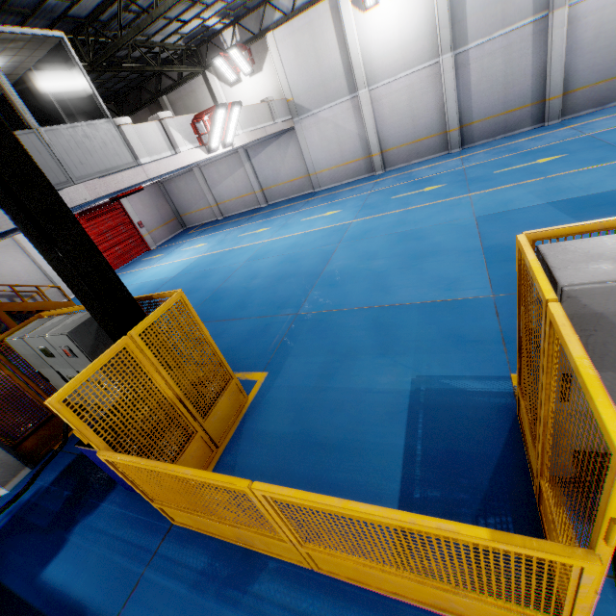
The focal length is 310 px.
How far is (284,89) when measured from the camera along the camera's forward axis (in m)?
16.8

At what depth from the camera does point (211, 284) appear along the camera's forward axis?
11219mm

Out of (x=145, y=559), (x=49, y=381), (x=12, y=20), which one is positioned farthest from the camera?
(x=12, y=20)

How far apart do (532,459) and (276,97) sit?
19948 millimetres

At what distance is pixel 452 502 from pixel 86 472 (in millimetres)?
5699

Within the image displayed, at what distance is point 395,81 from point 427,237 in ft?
37.2

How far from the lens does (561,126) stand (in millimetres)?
13102

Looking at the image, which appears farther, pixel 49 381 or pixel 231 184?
pixel 231 184

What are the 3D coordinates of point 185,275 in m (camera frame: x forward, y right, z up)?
(13.35, -5.32, 1.40)

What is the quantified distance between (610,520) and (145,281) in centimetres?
1645

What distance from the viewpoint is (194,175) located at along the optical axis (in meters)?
21.9

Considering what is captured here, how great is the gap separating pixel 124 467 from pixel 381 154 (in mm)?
18193

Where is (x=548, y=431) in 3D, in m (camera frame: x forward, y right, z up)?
(2.24, 1.75, -0.90)

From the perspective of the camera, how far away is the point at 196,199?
75.6 ft

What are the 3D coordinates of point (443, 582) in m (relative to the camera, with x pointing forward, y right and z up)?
(2.24, 0.99, -2.00)

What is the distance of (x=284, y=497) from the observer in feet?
7.10

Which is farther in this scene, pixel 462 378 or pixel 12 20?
pixel 12 20

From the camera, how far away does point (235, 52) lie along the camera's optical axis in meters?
15.7

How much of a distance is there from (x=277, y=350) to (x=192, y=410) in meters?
2.31

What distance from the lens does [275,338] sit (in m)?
6.73

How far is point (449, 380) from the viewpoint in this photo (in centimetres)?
432

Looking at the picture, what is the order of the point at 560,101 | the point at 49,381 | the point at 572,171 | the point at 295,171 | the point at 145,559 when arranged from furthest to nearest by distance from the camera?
the point at 295,171, the point at 560,101, the point at 572,171, the point at 49,381, the point at 145,559

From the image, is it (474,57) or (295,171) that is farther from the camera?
(295,171)
